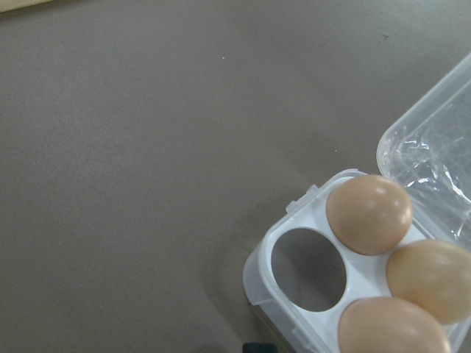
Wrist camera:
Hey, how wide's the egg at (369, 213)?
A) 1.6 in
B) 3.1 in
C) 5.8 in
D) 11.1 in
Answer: A) 1.6 in
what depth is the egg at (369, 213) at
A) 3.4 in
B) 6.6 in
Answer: B) 6.6 in
